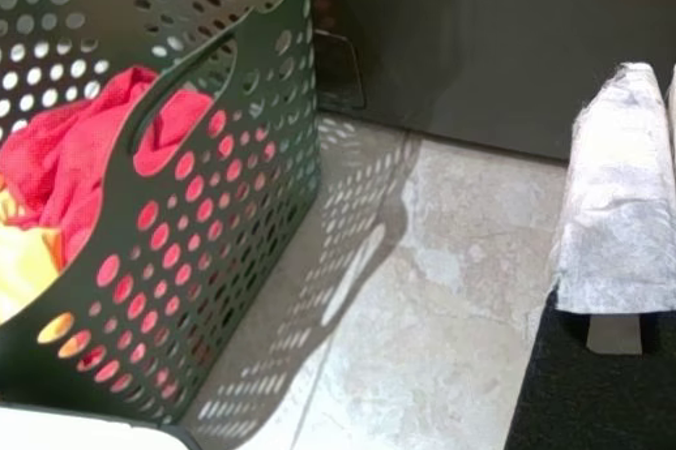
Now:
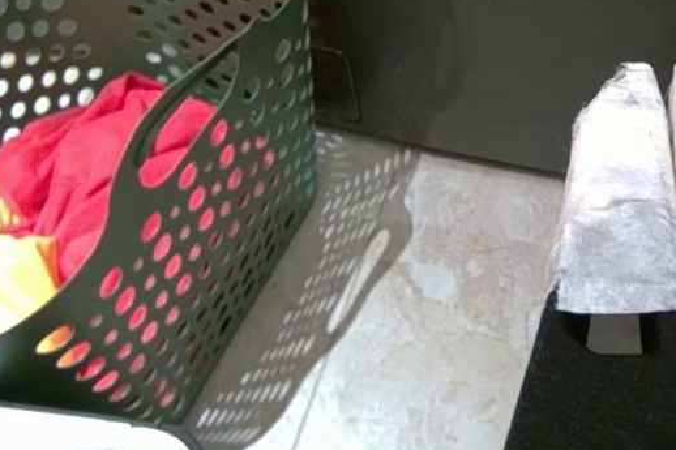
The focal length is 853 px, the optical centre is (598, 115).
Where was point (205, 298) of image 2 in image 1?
[206, 289]
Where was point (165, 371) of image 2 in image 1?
[166, 361]
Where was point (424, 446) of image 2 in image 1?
[428, 427]
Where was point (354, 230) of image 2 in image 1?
[353, 224]
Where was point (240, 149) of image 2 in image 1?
[239, 140]
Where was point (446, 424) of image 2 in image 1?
[450, 405]
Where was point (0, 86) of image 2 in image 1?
[10, 79]
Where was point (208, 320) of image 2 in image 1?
[210, 311]
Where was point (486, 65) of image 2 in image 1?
[489, 54]
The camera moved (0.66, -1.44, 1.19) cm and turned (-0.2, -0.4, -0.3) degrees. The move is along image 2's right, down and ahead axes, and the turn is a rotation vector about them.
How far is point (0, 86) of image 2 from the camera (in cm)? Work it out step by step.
Same point in image 1: (10, 79)
Lens distortion: too large to triangulate
Estimated depth ~ 68.8 cm
